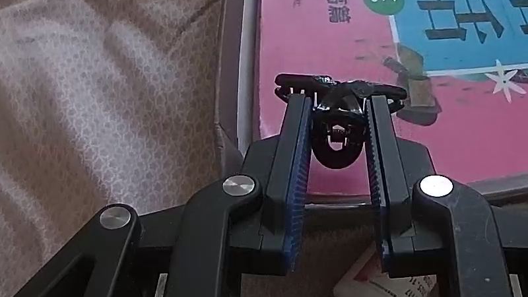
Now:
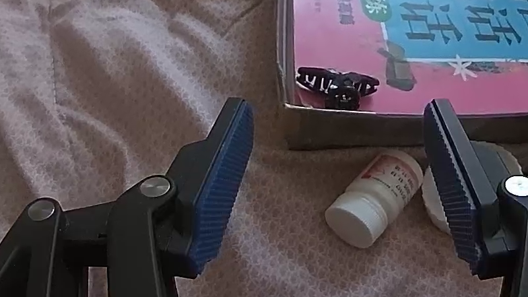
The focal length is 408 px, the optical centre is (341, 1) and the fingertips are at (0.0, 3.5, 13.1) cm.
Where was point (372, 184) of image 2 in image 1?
[367, 292]
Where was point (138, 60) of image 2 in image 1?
[49, 106]
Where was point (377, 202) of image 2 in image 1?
out of view
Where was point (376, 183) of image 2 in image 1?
[374, 289]
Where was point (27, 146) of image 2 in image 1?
out of view
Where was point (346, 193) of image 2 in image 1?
out of view
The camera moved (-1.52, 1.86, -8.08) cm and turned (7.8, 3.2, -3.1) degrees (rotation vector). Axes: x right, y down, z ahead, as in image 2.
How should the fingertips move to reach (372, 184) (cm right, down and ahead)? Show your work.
In image 1: (367, 292)
Lens distortion: too large to triangulate
Estimated depth ≈ 16.6 cm
Right of the camera ≈ 1.3 cm
Down from the camera ≈ 8.0 cm
From the fingertips = (right, down, depth) − fingertips = (1.3, 8.0, 16.6) − (0.0, 3.5, 13.1) = (1.3, 4.5, 3.5) cm
Between the fingers? no
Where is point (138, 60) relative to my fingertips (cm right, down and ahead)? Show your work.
In image 1: (49, 106)
Lens distortion: too large to triangulate
Estimated depth ≈ 19.4 cm
Right of the camera ≈ -10.6 cm
Down from the camera ≈ 3.1 cm
From the fingertips = (right, down, depth) − fingertips = (-10.6, 3.1, 19.4) − (0.0, 3.5, 13.1) = (-10.6, -0.4, 6.3) cm
Between the fingers? no
